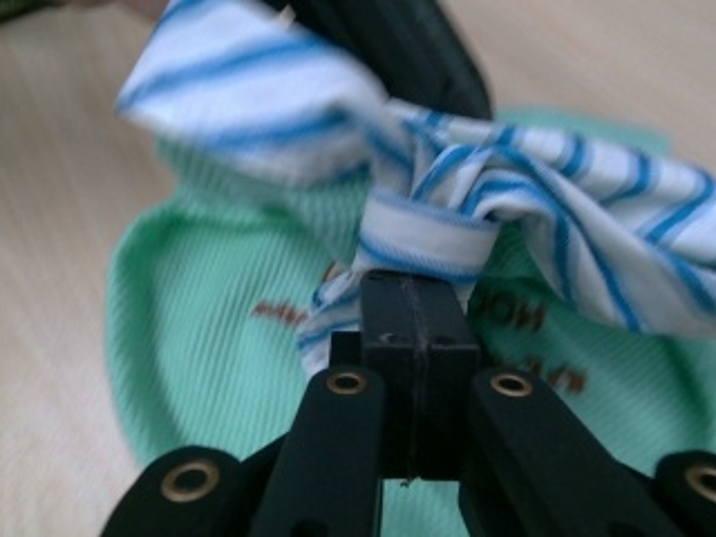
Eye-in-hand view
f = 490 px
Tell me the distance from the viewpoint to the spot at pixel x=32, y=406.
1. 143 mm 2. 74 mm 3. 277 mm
1.
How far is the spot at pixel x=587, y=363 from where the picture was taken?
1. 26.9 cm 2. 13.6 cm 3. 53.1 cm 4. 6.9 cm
2.
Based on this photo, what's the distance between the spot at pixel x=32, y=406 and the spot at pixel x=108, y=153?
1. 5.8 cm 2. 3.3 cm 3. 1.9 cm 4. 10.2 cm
4.
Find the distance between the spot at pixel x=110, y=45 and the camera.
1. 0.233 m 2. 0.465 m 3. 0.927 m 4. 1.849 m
1.
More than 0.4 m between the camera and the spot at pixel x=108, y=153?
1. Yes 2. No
2.
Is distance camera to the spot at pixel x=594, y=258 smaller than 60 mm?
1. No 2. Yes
1.
